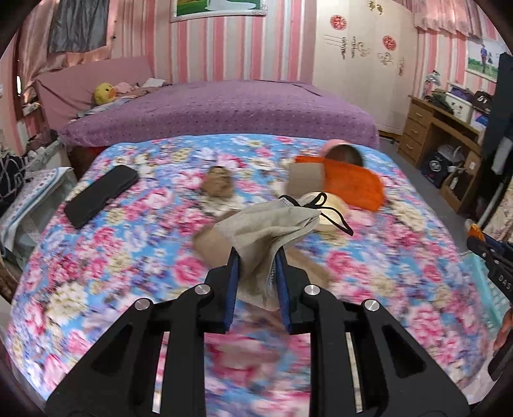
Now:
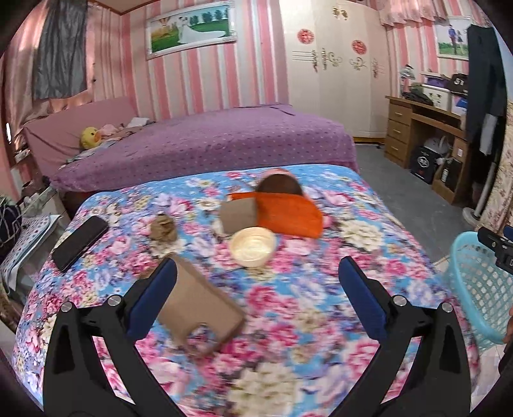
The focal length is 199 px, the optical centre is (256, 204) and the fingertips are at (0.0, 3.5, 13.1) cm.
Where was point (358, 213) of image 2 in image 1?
[404, 196]
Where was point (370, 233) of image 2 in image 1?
[417, 215]
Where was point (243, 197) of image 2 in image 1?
[310, 161]
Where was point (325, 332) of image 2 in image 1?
[397, 297]
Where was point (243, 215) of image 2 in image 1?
[310, 178]
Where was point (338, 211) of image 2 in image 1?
[386, 191]
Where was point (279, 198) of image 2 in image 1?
[345, 167]
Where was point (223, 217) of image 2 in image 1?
[290, 178]
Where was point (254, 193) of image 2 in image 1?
[322, 159]
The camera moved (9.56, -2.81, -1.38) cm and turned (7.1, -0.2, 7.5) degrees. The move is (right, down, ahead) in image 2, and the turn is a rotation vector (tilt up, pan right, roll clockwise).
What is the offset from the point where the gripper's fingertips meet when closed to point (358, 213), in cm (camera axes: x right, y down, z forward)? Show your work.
Same point in image 1: (404, 196)
Lens distortion: too large to triangulate
Depth ≈ 30.0 cm
Right of the camera ≈ 17.0 cm
Down from the camera ≈ 1.5 cm
Offset = (right, down, depth) - fingertips = (17.0, 1.5, 30.0) - (0.0, 3.5, 13.1) = (17.0, -2.0, 16.9) cm
Is that point where the fingertips would close? no
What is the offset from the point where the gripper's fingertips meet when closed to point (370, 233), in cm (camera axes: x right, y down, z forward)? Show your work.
Same point in image 1: (417, 215)
Lens distortion: too large to triangulate
Depth ≈ 25.9 cm
Right of the camera ≈ 17.1 cm
Down from the camera ≈ 4.3 cm
Offset = (right, down, depth) - fingertips = (17.1, 4.3, 25.9) - (0.0, 3.5, 13.1) = (17.1, 0.8, 12.8) cm
Is that point where the fingertips would close? no
